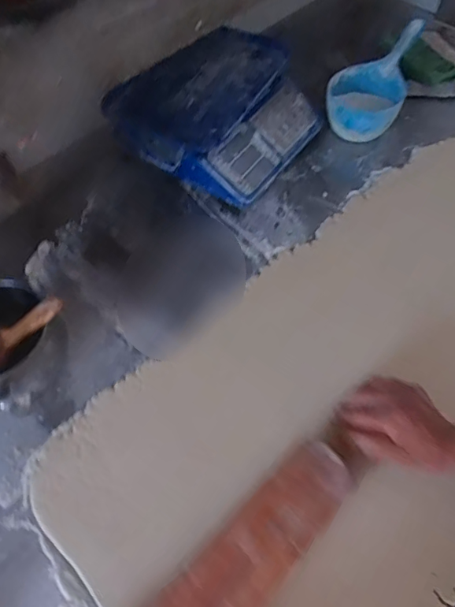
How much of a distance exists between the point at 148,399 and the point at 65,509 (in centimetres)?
15.5

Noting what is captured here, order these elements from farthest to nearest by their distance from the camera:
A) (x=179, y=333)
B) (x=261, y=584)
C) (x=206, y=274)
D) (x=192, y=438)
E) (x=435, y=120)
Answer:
(x=435, y=120), (x=206, y=274), (x=179, y=333), (x=192, y=438), (x=261, y=584)

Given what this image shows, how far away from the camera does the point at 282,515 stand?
0.438 meters

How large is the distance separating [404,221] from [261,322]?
30.9 centimetres

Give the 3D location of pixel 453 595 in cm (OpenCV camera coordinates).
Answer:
(23.1, 29.7, 46.3)

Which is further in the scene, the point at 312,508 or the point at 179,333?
the point at 179,333

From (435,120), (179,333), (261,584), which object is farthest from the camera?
(435,120)

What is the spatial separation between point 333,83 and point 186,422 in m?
0.643

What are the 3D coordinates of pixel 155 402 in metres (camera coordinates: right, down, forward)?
(-0.093, 0.128, 0.588)

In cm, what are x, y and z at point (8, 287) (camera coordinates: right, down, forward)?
(-28.8, -2.1, 59.6)

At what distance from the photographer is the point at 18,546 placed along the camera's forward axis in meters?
0.508

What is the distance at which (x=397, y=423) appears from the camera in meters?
0.475

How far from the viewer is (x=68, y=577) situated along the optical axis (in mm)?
488

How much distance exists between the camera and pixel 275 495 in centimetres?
44.7

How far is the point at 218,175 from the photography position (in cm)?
71.9

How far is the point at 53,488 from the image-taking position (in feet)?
1.735

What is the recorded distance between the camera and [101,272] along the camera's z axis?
2.313 ft

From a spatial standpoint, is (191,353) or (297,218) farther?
(297,218)

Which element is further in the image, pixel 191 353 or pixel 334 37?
pixel 334 37

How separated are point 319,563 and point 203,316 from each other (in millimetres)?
355

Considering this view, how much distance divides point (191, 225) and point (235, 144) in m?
0.153

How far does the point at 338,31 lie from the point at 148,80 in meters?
0.418

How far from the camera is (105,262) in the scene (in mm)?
714
